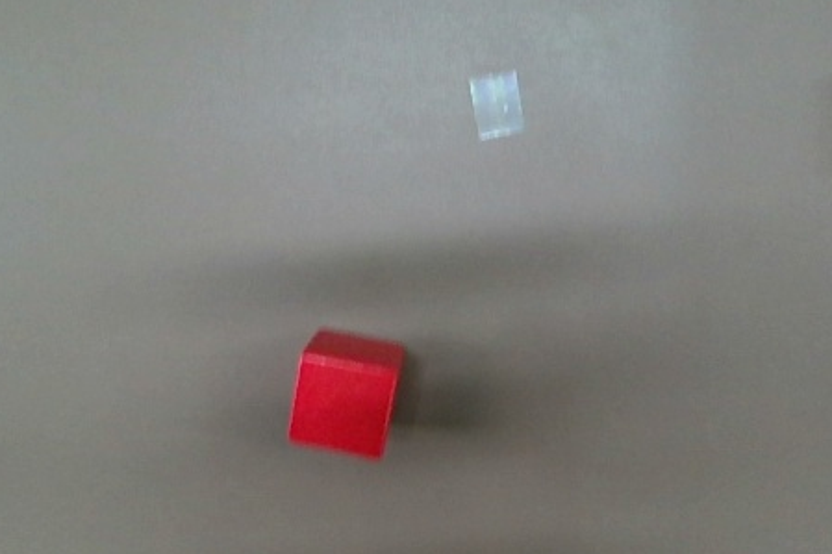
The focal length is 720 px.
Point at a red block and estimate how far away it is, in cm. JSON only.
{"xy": [345, 388], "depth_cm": 35.1}
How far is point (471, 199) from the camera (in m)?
0.37
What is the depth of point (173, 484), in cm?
41.8
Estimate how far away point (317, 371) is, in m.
0.35
